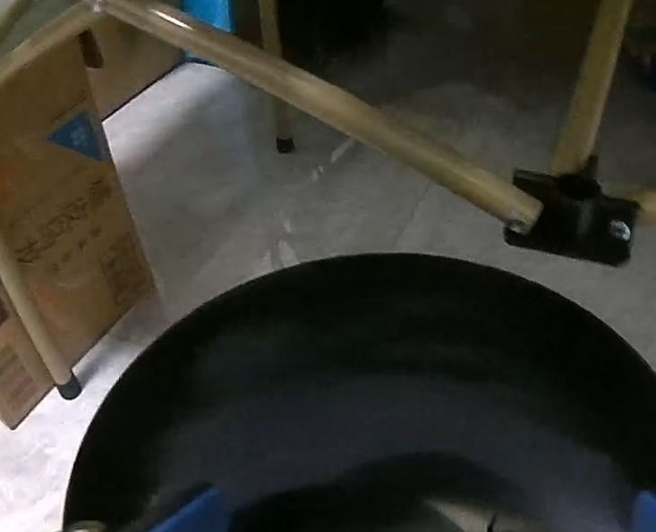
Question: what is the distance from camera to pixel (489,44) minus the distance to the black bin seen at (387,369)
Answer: Pixel (489,44) is 0.767 m farther back.

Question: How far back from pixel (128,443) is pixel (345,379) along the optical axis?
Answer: Around 0.069 m, I think.

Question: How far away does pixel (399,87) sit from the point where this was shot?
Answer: Approximately 0.973 m.

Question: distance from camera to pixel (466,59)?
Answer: Estimated at 1.033 m.

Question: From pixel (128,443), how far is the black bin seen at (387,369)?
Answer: About 0.126 m, straight-line.

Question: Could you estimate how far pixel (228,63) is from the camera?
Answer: Around 0.249 m.

